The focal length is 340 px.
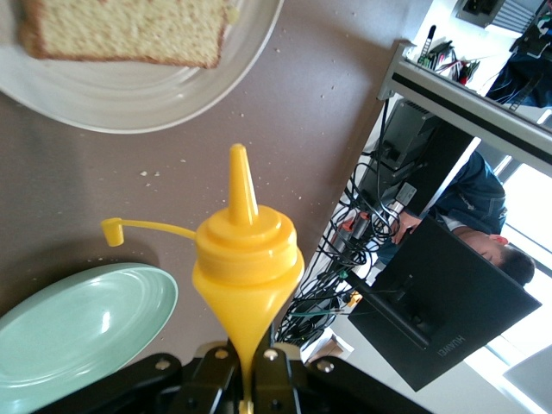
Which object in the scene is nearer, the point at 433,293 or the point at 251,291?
the point at 251,291

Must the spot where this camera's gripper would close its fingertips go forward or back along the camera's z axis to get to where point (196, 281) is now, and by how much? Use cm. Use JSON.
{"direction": "back", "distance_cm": 4.3}

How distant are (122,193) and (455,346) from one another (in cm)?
94.3

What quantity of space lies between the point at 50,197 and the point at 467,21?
0.638m

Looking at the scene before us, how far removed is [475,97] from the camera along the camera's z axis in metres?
0.418

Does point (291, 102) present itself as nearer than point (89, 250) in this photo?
No

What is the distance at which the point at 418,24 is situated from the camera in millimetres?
458

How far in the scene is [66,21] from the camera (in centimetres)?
16.3

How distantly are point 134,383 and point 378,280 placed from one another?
997 millimetres

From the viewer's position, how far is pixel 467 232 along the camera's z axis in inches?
48.30

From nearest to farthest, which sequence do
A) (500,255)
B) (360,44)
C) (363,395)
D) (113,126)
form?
(363,395)
(113,126)
(360,44)
(500,255)

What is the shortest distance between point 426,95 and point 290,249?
420 mm

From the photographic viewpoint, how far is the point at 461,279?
84.5 centimetres

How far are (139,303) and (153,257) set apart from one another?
0.215 feet

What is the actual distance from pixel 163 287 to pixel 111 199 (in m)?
0.147

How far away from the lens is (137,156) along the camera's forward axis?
0.270 metres

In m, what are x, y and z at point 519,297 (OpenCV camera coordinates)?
(0.557, 0.206, 0.762)

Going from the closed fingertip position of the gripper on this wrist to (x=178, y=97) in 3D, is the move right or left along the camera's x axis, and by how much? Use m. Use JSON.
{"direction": "left", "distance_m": 0.062}

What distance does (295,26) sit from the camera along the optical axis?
0.303m

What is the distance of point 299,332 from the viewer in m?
1.136

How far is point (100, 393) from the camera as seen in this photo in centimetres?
9.6

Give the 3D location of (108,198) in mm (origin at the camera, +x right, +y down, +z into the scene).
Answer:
(-140, -8, 274)

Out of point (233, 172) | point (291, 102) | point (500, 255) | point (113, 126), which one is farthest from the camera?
point (500, 255)

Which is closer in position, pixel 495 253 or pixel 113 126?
pixel 113 126

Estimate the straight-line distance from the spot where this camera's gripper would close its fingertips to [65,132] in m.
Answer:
0.178

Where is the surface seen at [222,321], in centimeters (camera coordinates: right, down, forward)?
(-2.0, 4.1, 12.1)

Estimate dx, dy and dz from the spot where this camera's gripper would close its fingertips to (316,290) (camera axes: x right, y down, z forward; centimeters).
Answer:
(12.6, 18.3, 82.7)
